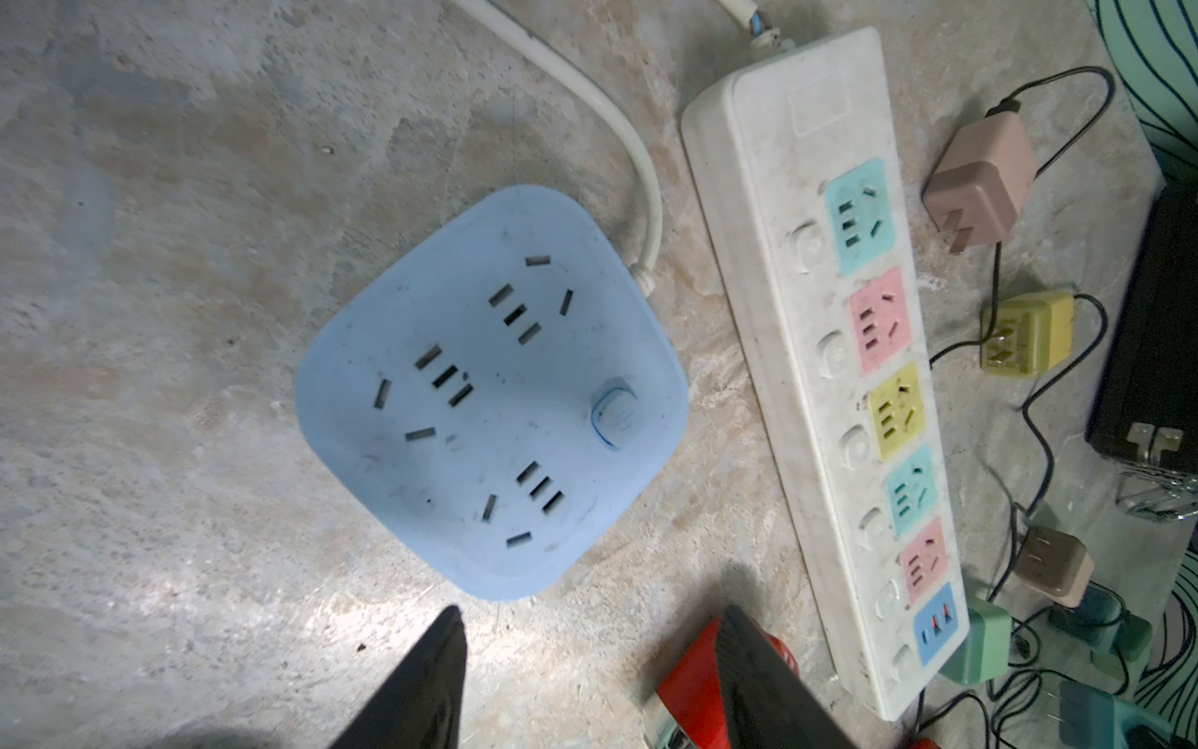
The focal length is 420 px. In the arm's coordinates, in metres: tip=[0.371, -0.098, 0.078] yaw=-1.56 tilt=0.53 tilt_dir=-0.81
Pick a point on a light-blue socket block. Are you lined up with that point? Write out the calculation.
Light-blue socket block: at (492, 390)
Going straight down, the gripper lands at: (544, 545)
Offset right in the image ≈ -0.015 m
Offset up in the image ≈ 0.045 m
Image right, in the arm's axes = (cos(yaw), sin(yaw)) = (cos(-1.56), sin(-1.56)) = (0.011, -1.000)
Image up, in the arm's axes = (-sin(yaw), cos(yaw)) = (1.000, 0.011)
Move = offset right × image right + offset up × image up = -0.015 × (0.011, -1.000) + 0.045 × (1.000, 0.011) = (0.045, 0.015) m
Goal = tip + move = (0.371, -0.098) + (0.045, 0.015) = (0.416, -0.083) m
Distance to move = √(0.045² + 0.015²) = 0.047 m
Lined up (within 0.02 m)? 0.047 ≥ 0.02, so no
